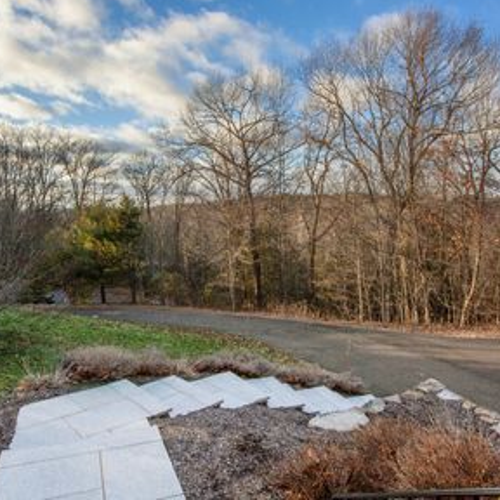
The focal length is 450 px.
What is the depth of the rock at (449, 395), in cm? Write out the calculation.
Endpoints: (436, 394), (463, 398)
Real size ≈ 35.4 cm
Size in the image = √((463 - 436)² + (398 - 394)²) = 27 px
Distance from the camera = focal length · real size / size in the image = 450 · 35.4 / 27 = 590.0 cm
